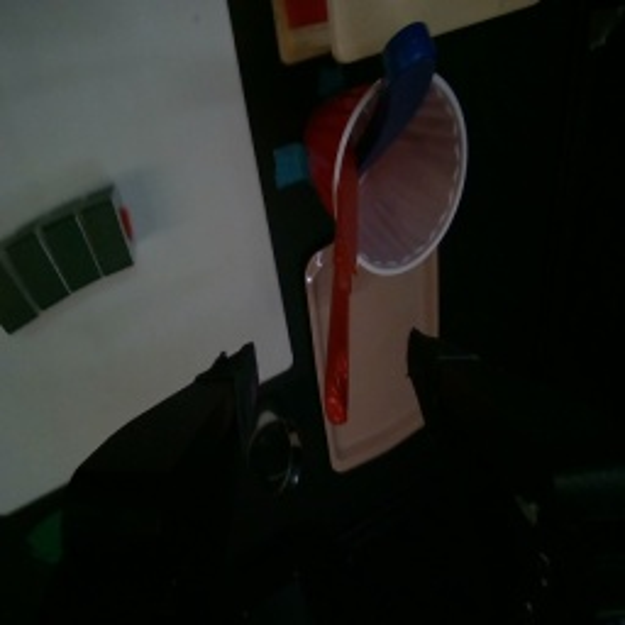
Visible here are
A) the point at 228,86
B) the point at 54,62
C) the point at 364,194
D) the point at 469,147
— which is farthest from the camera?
the point at 469,147

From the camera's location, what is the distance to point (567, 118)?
436mm

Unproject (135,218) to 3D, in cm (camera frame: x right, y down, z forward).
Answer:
(-13.5, -5.4, 28.6)

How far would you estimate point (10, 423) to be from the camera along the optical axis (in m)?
0.30

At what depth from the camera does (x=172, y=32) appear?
258mm

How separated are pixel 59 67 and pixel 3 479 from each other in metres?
0.25

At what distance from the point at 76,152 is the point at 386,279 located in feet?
0.93

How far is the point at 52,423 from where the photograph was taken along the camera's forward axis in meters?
0.31

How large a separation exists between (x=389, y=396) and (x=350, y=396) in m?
0.06

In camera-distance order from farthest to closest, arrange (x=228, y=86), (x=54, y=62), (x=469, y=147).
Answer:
(x=469, y=147)
(x=228, y=86)
(x=54, y=62)

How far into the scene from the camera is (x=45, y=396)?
0.986 feet

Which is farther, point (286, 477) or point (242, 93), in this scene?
point (286, 477)

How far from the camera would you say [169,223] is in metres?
0.30

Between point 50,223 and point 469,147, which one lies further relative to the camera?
point 469,147

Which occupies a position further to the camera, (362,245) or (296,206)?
(296,206)

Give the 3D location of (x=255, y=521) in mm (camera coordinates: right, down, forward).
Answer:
(-69, 179, 438)

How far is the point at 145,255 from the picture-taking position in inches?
11.73

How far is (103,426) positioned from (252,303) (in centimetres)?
15.0

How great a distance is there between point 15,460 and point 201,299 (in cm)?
17.7

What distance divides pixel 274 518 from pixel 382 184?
31.1 centimetres

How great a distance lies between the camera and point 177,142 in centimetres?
28.1

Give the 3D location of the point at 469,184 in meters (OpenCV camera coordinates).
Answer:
(0.168, -0.105, 0.412)

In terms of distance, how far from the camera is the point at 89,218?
25.0cm
